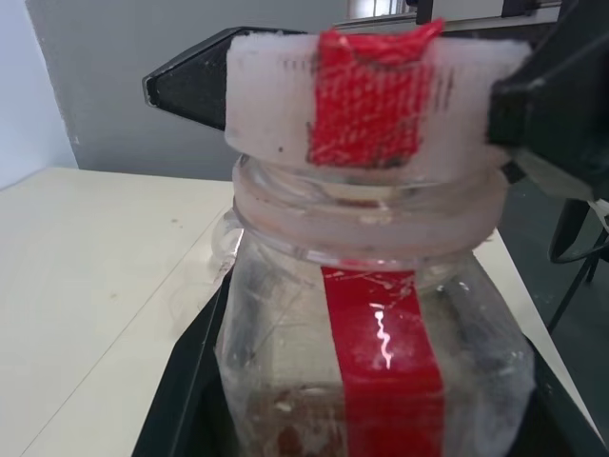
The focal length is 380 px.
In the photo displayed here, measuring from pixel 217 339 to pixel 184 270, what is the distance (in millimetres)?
372

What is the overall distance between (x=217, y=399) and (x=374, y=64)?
0.190 ft

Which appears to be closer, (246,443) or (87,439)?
(246,443)

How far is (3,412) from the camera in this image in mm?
269

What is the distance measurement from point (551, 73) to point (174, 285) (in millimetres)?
390

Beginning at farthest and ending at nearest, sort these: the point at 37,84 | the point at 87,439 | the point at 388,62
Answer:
1. the point at 37,84
2. the point at 87,439
3. the point at 388,62

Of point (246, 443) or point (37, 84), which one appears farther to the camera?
point (37, 84)

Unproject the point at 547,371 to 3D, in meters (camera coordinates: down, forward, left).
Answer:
(0.026, 0.066, -0.044)

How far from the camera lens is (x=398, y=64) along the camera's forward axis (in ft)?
0.180

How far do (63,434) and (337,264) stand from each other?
11.47 inches

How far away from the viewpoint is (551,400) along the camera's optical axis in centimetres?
6.2

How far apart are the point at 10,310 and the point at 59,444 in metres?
0.182

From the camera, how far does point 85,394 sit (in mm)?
281

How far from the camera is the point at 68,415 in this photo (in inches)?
10.47

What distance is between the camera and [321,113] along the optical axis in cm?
5.9

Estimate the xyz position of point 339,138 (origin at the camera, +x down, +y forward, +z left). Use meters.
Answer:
(-0.015, 0.060, -0.005)

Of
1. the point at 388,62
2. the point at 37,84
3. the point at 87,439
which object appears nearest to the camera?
the point at 388,62

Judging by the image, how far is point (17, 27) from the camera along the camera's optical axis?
65.5cm

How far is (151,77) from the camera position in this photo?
8.4 centimetres

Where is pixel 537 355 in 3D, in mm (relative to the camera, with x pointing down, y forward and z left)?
(23, 67, -42)

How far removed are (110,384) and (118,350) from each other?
3.4 centimetres

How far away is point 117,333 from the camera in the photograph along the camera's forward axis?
334mm

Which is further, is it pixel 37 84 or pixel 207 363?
pixel 37 84
